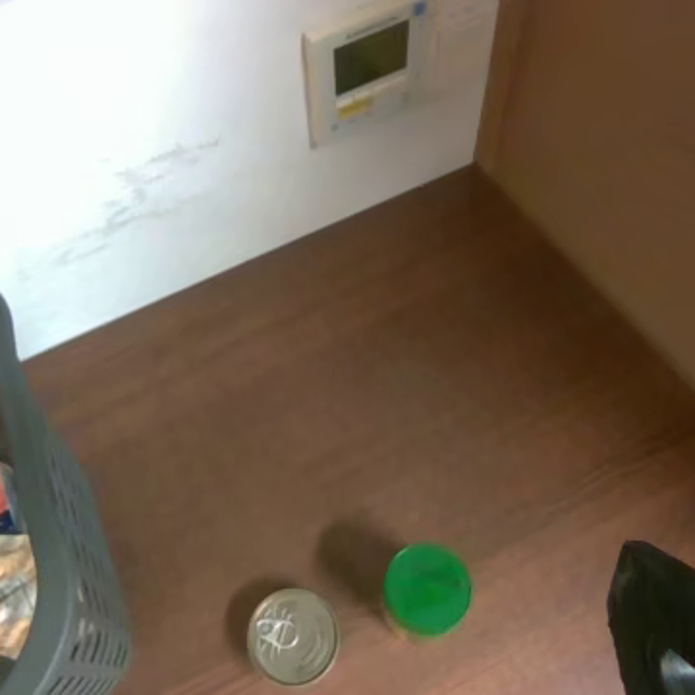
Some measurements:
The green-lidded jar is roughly 2.6 inches across.
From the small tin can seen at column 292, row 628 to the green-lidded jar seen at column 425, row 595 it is 4.7 inches.
